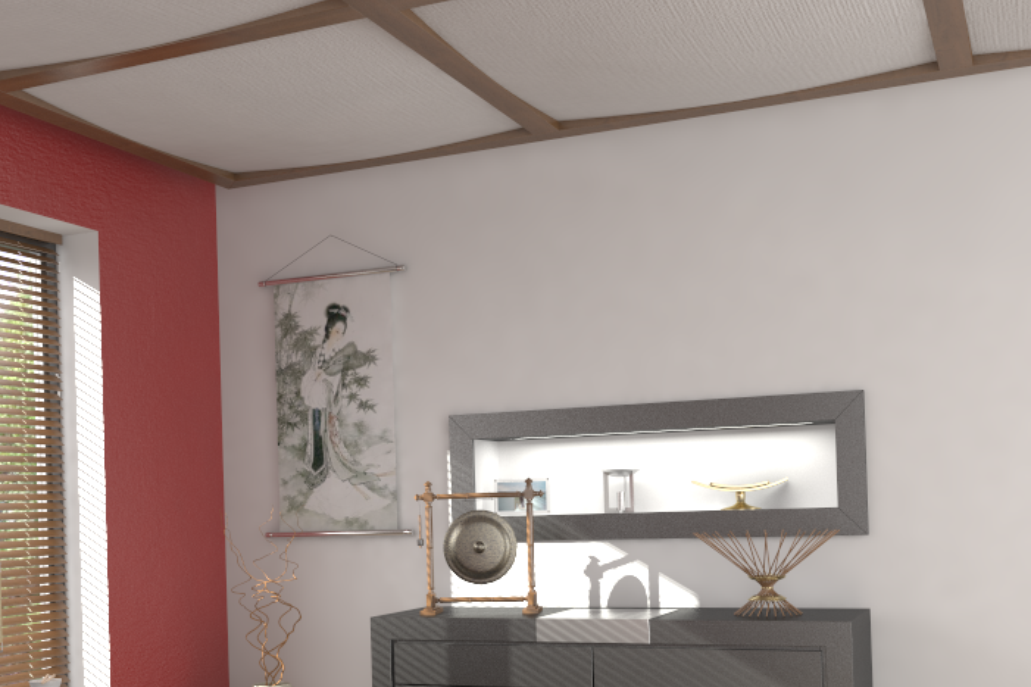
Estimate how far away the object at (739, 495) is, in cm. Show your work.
Edge pixels: (692, 484), (787, 481)
Actual span ≈ 35.9 cm
Apparent span = √((787 − 692)² + (484 − 481)²) = 95 px
Focal length ≈ 1300 px
Distance = focal length × actual span ÷ apparent span = 1300 × 35.9 ÷ 95 = 491.3 cm
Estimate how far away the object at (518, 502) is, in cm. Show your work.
Edge pixels: (497, 500), (547, 500)
Actual span ≈ 20.3 cm
Apparent span = 547 − 497 = 50 px
Distance = focal length × actual span ÷ apparent span = 1300 × 20.3 ÷ 50 = 527.8 cm
